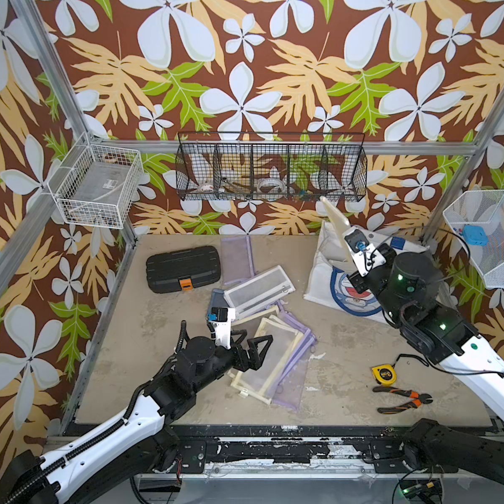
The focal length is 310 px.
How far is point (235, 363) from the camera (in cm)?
68.5
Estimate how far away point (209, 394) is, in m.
0.857
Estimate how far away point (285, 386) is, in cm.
87.3
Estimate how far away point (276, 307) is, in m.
1.007
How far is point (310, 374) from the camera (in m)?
0.901
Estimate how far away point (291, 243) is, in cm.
125.4
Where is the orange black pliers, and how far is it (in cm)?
(420, 398), 84.3 cm
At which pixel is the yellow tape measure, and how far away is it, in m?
(386, 374), 0.863 m
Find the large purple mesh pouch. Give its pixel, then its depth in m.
(288, 391), 0.860 m
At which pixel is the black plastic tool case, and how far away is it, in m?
(180, 270), 1.050 m
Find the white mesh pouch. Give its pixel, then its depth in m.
(272, 284), 1.046 m
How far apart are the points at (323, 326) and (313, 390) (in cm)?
21.1
